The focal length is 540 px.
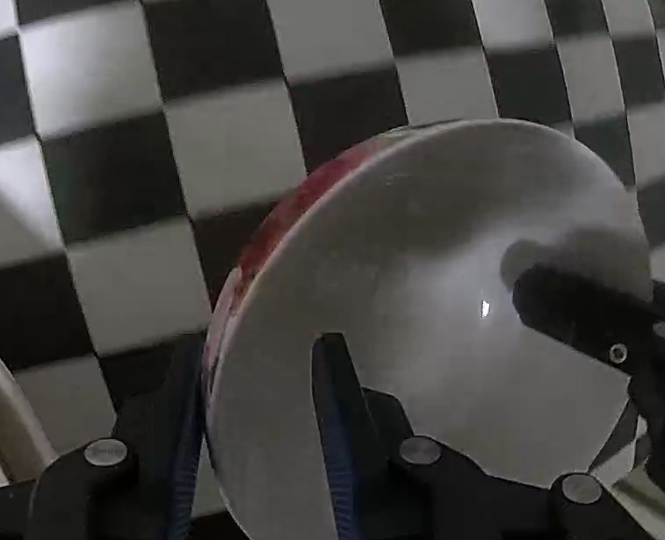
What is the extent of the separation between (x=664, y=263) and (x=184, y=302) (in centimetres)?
24.0

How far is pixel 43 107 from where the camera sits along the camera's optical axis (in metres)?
0.14

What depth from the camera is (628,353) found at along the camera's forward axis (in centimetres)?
12.0

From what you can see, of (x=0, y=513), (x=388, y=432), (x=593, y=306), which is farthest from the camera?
(x=593, y=306)

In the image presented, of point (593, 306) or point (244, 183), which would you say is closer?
point (593, 306)

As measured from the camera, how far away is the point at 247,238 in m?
0.17

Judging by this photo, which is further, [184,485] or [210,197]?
[210,197]

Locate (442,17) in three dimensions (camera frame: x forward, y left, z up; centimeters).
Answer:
(18.3, -4.4, 9.3)

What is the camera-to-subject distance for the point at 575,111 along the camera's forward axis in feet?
0.69

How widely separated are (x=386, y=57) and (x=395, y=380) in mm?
109

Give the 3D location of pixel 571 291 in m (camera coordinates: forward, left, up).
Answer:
(0.137, -0.065, -0.007)

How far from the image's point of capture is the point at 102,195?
0.15 metres

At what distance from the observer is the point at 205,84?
0.16 meters

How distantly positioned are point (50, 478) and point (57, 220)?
0.11 m

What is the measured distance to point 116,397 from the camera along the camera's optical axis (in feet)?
0.55

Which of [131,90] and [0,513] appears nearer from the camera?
[0,513]

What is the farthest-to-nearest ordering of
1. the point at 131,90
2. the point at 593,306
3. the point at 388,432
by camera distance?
the point at 131,90
the point at 593,306
the point at 388,432

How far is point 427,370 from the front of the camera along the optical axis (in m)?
0.16

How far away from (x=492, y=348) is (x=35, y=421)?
13.7 centimetres

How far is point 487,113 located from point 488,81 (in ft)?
0.04

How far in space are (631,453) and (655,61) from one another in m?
0.21

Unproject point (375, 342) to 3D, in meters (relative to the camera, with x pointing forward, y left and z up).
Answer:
(0.157, -0.013, -0.022)

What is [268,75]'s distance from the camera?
0.543 feet
